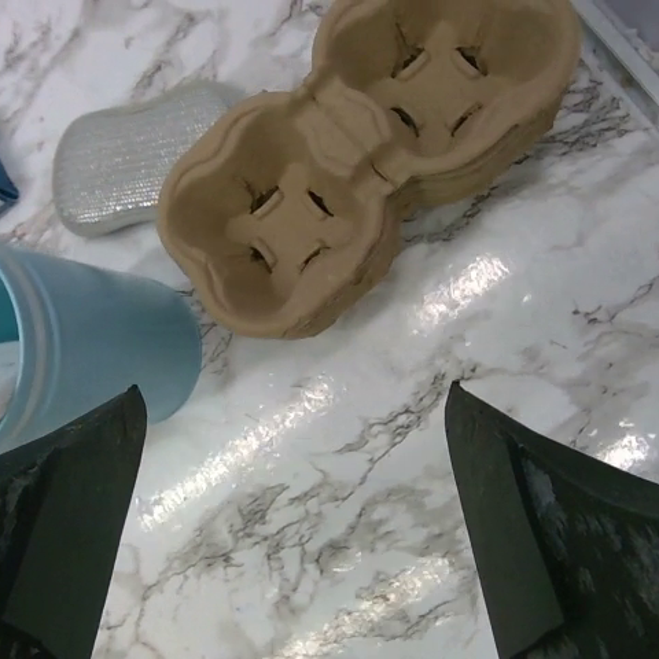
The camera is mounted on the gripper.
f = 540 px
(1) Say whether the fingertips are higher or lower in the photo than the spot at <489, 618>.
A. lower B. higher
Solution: B
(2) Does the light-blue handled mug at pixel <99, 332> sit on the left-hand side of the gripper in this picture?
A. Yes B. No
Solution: A
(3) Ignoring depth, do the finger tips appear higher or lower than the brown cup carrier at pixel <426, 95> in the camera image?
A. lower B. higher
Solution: A
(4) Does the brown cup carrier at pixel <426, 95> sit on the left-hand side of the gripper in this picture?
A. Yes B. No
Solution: B
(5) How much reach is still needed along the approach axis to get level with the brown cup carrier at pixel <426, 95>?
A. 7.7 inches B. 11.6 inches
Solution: A
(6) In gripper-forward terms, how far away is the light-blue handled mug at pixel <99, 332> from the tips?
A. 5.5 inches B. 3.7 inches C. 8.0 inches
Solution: B
